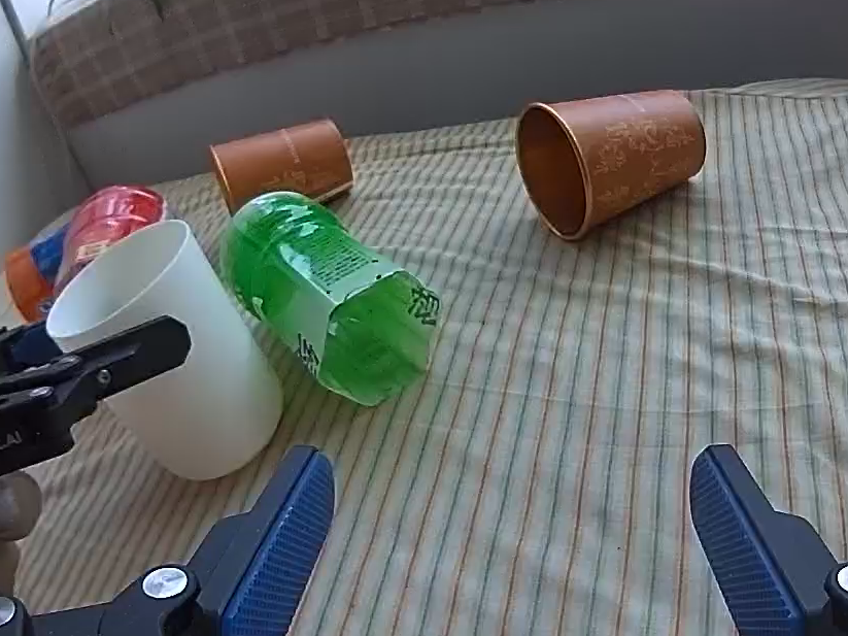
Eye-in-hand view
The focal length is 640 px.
### In the wrist camera image, does the green plastic bottle need to be moved right or left to be at the brown paper cup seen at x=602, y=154?
right

### Relative to the green plastic bottle, which way is the striped cloth seen at x=515, y=633 in the photo: right or left?
right

### Is the green plastic bottle narrow enough to fit in the gripper, which opens to 27 mm? Yes or no?
No

### Is the brown paper cup more than 100 mm in width? Yes or no?
No

### Picture-wise, does getting the striped cloth seen at x=515, y=633 to the brown paper cup require moving it down or up?
up

